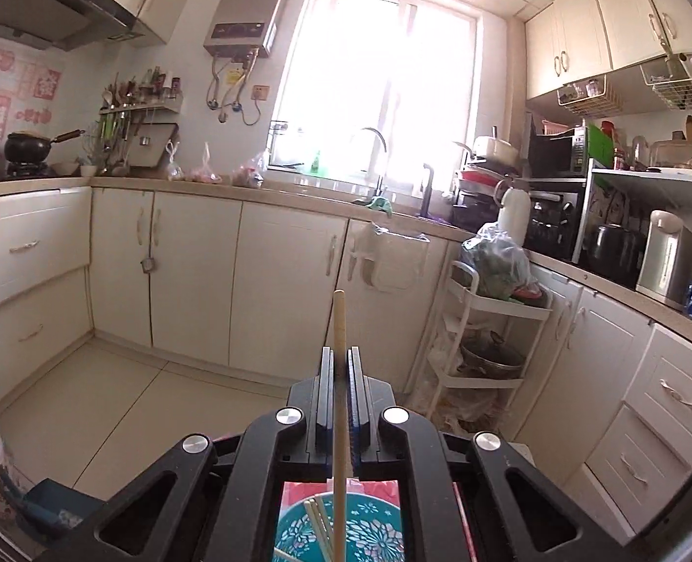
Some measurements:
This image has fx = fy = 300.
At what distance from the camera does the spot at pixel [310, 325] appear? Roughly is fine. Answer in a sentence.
The spot at pixel [310, 325] sits about 1.1 m away.

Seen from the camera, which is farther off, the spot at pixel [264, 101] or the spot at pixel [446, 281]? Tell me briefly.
Probably the spot at pixel [264, 101].

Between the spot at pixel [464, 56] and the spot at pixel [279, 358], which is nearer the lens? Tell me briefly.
The spot at pixel [279, 358].

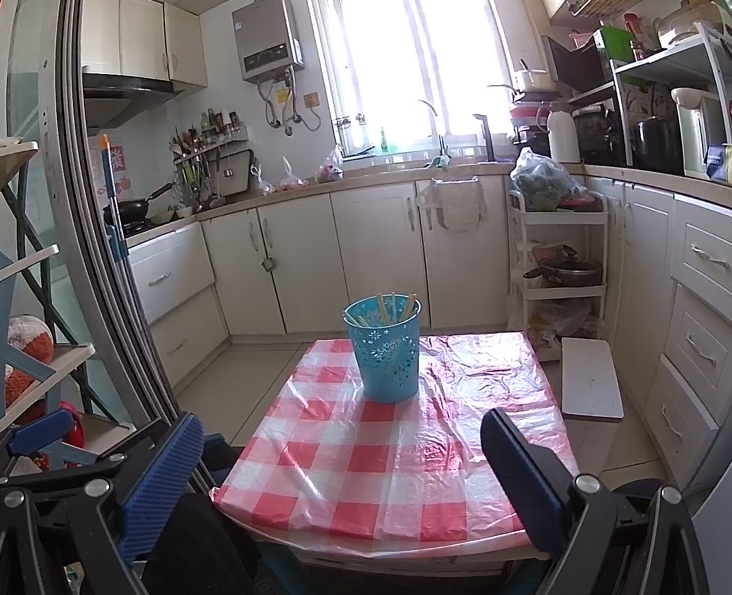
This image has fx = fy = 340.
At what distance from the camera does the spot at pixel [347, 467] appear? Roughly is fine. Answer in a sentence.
The spot at pixel [347, 467] sits about 0.4 m away.

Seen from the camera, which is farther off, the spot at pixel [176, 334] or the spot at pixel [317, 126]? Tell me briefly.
Probably the spot at pixel [317, 126].

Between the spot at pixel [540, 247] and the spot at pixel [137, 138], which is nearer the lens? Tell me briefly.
The spot at pixel [540, 247].

